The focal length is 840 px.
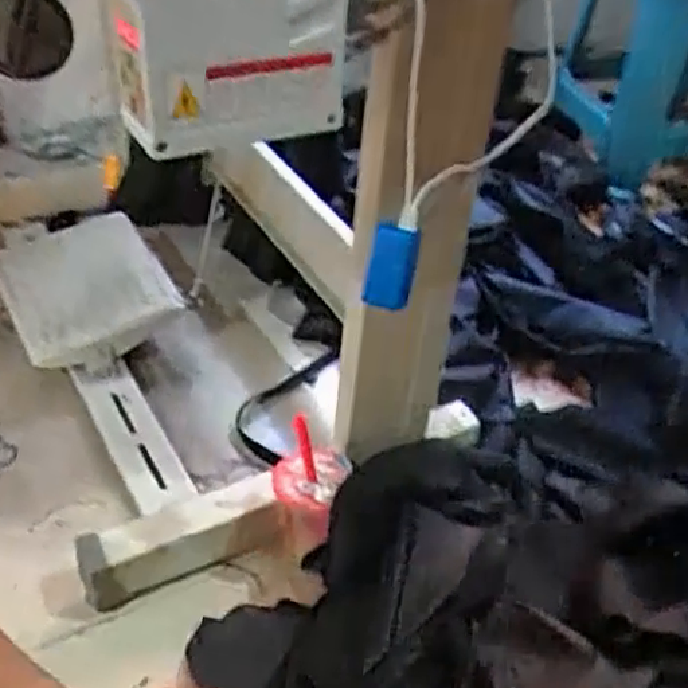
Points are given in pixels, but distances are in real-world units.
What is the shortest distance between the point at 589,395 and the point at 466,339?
203 mm

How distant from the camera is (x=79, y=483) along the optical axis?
1.051m

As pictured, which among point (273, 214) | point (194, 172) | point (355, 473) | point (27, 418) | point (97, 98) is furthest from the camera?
point (97, 98)

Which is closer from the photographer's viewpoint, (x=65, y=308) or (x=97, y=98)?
(x=65, y=308)

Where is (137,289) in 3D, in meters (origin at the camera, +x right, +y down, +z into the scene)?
(-0.318, -0.083, 1.316)

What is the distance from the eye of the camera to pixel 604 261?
138.3cm

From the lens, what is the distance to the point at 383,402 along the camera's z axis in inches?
48.90

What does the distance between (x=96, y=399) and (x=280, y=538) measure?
0.357 metres

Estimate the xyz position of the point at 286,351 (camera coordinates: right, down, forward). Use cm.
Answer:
(-8.6, 1.2, 128.0)

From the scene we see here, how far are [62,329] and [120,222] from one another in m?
0.263

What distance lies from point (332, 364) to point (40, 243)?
0.543 metres

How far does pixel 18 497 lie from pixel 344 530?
1.428 feet

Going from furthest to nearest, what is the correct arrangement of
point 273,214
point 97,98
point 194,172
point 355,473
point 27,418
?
1. point 97,98
2. point 194,172
3. point 273,214
4. point 27,418
5. point 355,473

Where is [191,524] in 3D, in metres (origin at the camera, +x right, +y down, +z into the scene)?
(-0.165, 0.196, 0.910)

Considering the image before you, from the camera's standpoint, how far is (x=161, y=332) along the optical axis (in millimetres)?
1230

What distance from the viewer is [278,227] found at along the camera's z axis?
1.231 metres

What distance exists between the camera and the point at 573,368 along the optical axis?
1265 mm

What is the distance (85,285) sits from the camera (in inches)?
51.98

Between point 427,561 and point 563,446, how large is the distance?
31.1cm

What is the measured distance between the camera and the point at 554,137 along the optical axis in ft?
5.127

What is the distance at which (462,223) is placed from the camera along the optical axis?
90.7cm

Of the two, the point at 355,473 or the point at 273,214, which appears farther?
the point at 273,214

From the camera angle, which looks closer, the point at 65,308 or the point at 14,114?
the point at 65,308
